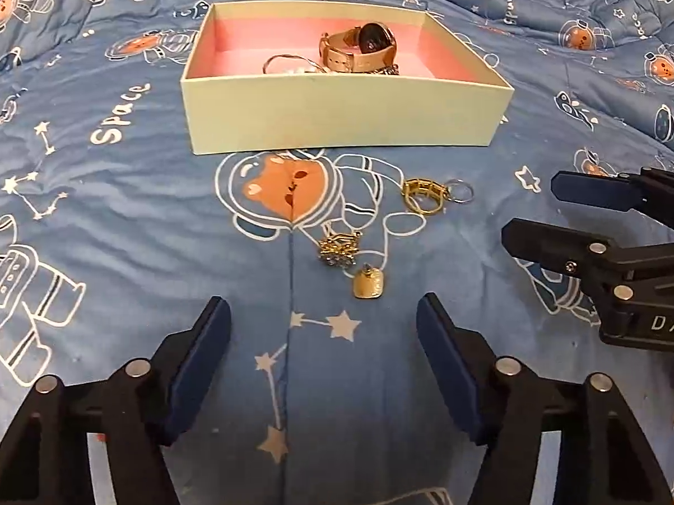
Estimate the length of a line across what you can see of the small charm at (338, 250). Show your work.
Real size ≈ 1.8 cm
Edge pixels: (318, 250), (358, 250)
Apparent size = 358 − 318 = 40 px
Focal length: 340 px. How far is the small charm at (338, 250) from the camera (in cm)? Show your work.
Distance from the camera = focal length × real size ÷ apparent size = 340 × 1.8 ÷ 40 = 15.3 cm
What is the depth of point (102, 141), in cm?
18.6
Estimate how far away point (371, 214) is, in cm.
17.1
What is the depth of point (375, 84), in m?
0.173
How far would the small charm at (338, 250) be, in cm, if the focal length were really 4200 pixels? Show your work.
Distance from the camera = focal length × real size ÷ apparent size = 4200 × 1.8 ÷ 40 = 189.0 cm
